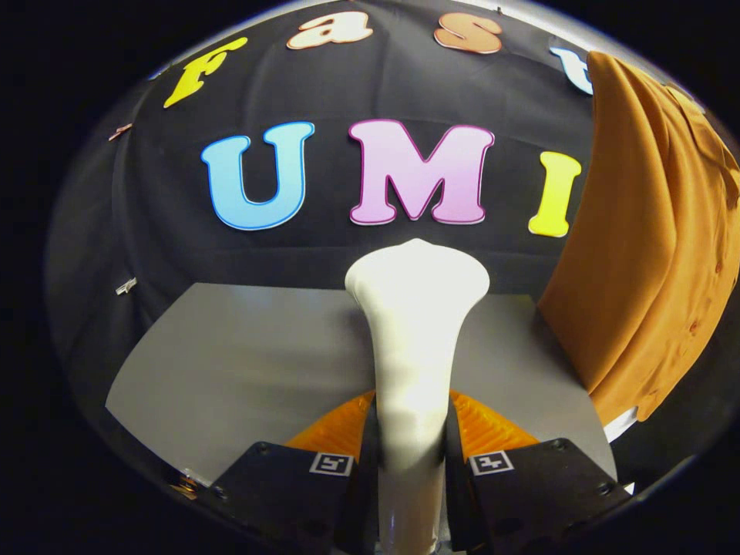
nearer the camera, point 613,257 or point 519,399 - Point 613,257
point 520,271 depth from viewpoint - 73 centimetres
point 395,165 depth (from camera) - 55 centimetres
